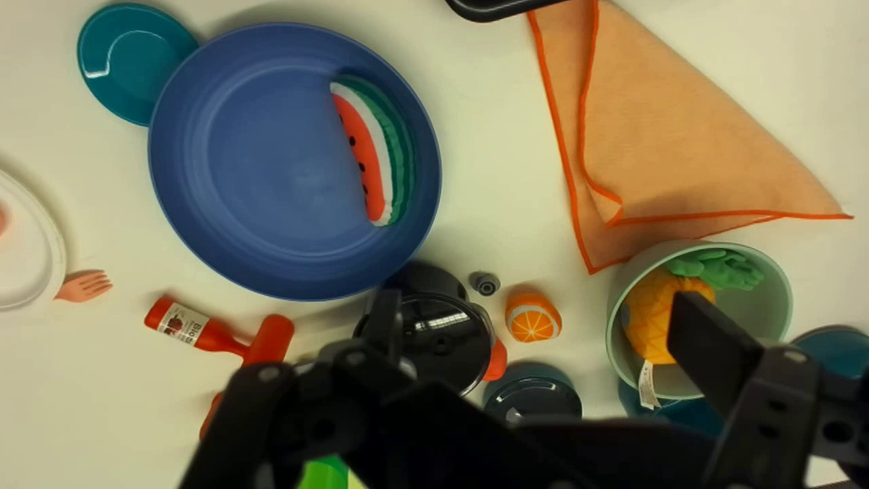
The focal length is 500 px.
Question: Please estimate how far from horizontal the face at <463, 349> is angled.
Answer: Around 7 deg

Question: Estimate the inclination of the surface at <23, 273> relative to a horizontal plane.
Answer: Around 3 deg

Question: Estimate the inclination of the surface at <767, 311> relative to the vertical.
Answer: Around 18 deg

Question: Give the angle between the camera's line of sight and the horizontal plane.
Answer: Around 64 deg

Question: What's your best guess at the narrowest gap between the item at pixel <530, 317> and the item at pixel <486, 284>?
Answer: Around 0.6 inches

